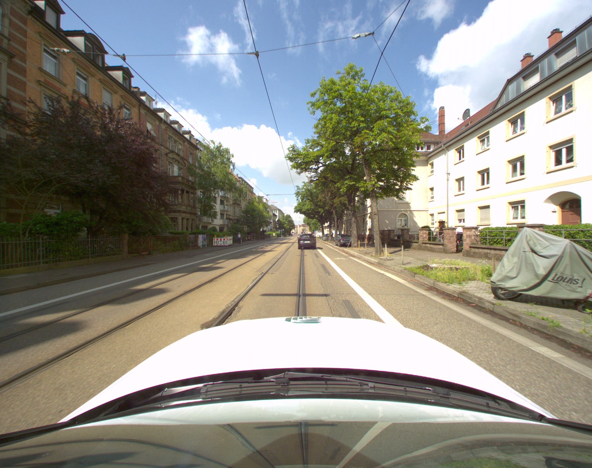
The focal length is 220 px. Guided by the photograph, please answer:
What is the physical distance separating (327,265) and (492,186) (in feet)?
53.4

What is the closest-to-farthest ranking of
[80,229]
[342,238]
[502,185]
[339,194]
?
[80,229] < [502,185] < [342,238] < [339,194]

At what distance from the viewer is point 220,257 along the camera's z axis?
50.2 ft

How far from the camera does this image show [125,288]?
6457 millimetres

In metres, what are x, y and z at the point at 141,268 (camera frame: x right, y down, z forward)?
(-7.72, 1.71, 10.79)

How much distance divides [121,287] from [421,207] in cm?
2810

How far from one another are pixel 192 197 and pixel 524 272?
37503 millimetres

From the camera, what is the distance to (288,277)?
310 inches

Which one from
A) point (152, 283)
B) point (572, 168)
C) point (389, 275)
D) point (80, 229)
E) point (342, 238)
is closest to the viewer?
point (152, 283)

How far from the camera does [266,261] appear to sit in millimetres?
12526

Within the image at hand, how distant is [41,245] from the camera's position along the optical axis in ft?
31.6

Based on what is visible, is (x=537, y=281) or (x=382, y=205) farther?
(x=382, y=205)

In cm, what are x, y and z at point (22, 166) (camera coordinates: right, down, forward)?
(-1134, -267, 905)

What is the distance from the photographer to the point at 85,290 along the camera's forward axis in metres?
6.39

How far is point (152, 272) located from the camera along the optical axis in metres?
9.46

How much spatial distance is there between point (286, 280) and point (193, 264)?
6.75 metres

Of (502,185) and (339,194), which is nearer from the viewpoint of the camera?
(502,185)

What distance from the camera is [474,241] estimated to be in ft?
38.6

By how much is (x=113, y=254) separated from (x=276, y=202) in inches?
1543

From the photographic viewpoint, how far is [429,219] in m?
26.1

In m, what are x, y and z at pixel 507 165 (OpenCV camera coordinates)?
(15.09, -4.80, 16.12)

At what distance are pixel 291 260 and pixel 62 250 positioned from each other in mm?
10970

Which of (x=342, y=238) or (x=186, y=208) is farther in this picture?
(x=186, y=208)
